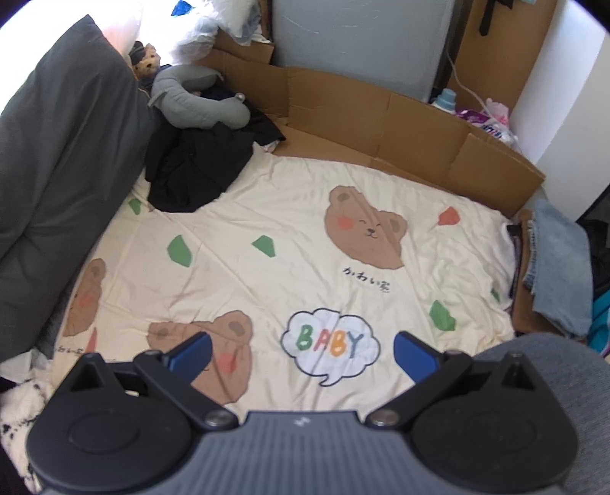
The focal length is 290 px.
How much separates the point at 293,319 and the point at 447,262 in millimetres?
344

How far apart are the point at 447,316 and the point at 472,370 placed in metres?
0.468

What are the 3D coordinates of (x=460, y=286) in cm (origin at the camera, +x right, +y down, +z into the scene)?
(32.7, 4.2, 51.1)

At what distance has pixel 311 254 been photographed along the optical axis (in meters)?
0.539

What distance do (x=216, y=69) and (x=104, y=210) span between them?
0.482 m

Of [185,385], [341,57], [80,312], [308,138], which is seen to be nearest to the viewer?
[185,385]

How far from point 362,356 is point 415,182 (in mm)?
458

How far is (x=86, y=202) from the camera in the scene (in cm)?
44.1

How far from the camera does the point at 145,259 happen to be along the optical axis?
0.494 meters

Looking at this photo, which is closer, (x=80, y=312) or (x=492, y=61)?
(x=80, y=312)

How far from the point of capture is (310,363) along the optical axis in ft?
1.407

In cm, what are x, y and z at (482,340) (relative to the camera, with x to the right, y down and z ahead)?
(35.9, 14.6, 46.0)

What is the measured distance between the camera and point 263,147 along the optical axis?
656mm

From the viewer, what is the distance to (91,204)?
45.4 cm

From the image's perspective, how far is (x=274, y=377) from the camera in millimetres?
414

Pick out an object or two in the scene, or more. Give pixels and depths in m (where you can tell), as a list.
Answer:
- bear-print sheet (267, 213): 0.579 m
- grey neck pillow (198, 99): 0.510 m
- dark grey cushion (65, 152)

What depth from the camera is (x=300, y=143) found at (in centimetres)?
71.6

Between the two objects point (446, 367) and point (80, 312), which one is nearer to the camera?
point (446, 367)
